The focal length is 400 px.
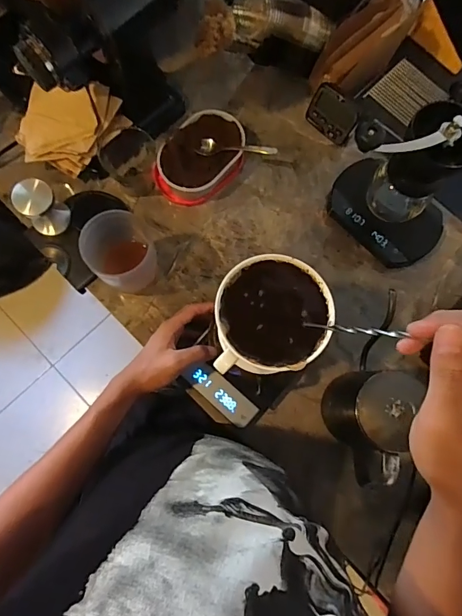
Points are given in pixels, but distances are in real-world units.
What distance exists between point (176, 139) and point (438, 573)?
23.56 inches

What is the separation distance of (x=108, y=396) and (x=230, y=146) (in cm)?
40.9

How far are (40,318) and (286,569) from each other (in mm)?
1471

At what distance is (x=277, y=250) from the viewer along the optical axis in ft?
2.043

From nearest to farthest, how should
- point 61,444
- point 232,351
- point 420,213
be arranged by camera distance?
point 232,351 → point 61,444 → point 420,213

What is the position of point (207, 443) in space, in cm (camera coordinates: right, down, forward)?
(-2.5, 14.6, 43.0)

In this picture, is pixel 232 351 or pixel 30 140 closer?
pixel 232 351

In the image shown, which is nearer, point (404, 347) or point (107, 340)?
point (404, 347)

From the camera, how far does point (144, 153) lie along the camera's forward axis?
2.024 ft

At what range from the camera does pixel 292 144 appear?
2.213 feet

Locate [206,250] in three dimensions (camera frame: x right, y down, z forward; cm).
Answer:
(-3.7, -8.9, 62.0)

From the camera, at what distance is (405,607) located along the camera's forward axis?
0.316 m

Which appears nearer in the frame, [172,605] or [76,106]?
[172,605]

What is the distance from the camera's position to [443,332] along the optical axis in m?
0.243

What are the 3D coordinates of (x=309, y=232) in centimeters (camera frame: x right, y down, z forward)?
(12.5, -12.0, 63.5)

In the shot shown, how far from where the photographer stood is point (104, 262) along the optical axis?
56.0 cm

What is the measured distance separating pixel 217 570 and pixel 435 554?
17.0 centimetres

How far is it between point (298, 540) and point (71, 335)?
4.383 ft

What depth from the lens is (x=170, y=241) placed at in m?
0.613

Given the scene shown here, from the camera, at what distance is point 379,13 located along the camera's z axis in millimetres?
580

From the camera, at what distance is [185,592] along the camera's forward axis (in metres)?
0.207

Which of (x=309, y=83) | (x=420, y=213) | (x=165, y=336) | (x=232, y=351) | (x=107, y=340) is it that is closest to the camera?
(x=232, y=351)

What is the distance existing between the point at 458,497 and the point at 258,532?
0.437 feet
